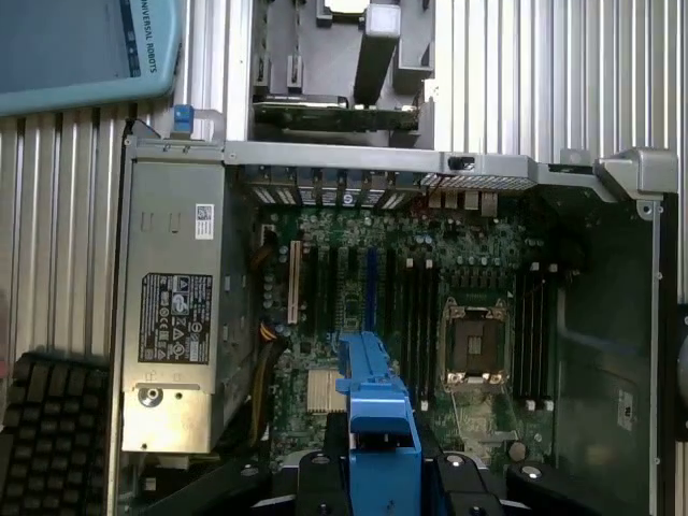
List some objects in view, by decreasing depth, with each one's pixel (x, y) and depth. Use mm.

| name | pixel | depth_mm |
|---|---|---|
| green motherboard | [460, 303] | 460 |
| black RAM module | [424, 284] | 457 |
| black RAM module | [406, 288] | 457 |
| black RAM module | [433, 316] | 457 |
| black RAM module | [412, 385] | 453 |
| black keyboard | [53, 434] | 428 |

